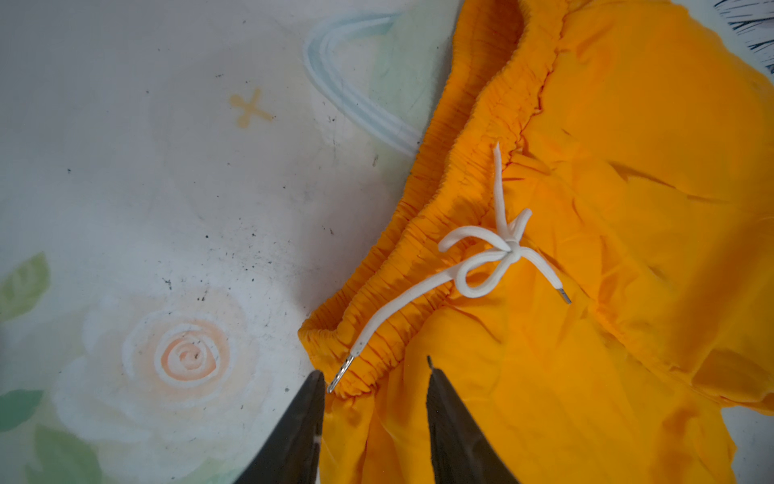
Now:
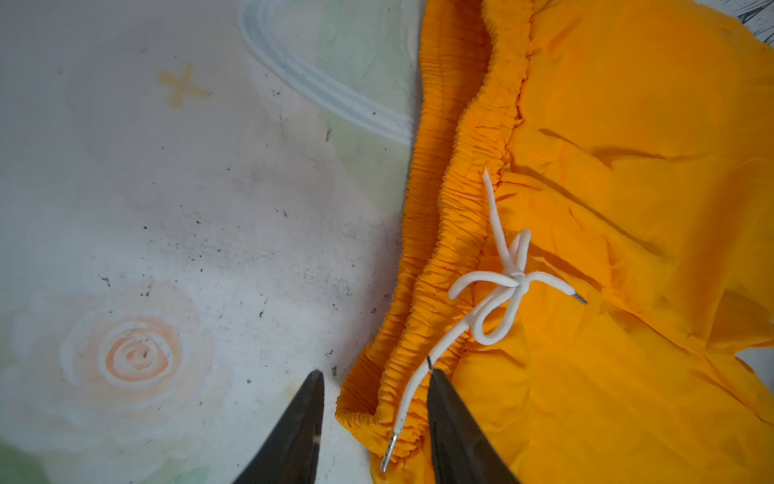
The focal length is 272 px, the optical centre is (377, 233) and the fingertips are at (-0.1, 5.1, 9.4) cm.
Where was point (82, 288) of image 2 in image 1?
[147, 289]
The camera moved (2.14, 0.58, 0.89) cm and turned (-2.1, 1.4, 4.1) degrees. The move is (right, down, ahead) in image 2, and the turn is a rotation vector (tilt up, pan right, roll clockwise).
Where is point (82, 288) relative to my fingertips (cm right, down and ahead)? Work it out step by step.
Same point in image 1: (147, 289)
Lens distortion: small
With the camera's turn undone = (147, 289) rotated by (2.1, -1.4, -4.1) degrees = (142, 296)
Disparity in x = 142 - 82 = 60 px
Pixels from centre = 142 - 377 = -235 px
Depth = (focal length * move right - pixels from centre * move ahead) / disparity = (272 * 2.14 - (-235) * 0.89) / 60 = (582.08 - (-209.15)) / 60 = 791.23 / 60 = 13.2 cm
Right of the camera: about -14.3 cm
Down from the camera: about 2.5 cm
From the fingertips = (right, down, depth) - fingertips = (-14.3, 2.5, 13.2) - (-0.1, 5.1, 9.4) = (-14.2, -2.6, 3.8) cm
Would closing now pinch that exact spot? no
